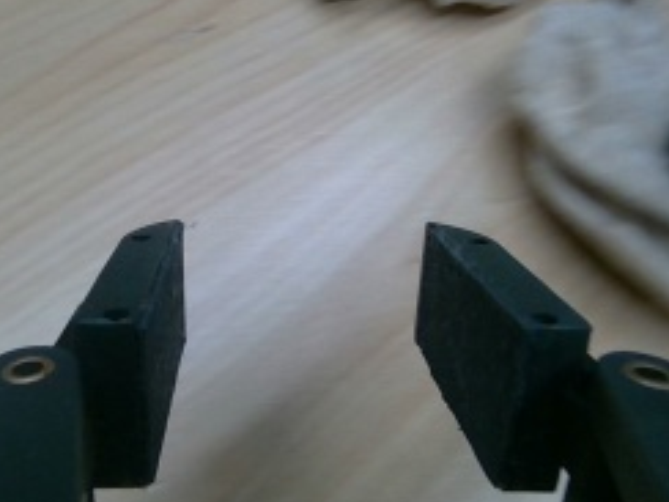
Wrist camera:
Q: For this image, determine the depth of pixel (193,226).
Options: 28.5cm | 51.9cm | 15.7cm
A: 15.7cm
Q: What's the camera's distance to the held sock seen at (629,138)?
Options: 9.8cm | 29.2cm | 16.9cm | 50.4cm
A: 16.9cm
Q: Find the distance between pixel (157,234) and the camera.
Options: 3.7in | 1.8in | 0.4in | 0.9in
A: 3.7in
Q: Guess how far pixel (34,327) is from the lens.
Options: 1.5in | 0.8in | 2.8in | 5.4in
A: 5.4in
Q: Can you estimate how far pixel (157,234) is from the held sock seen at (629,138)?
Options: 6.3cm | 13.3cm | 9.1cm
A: 13.3cm
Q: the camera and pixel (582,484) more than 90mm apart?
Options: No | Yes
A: No
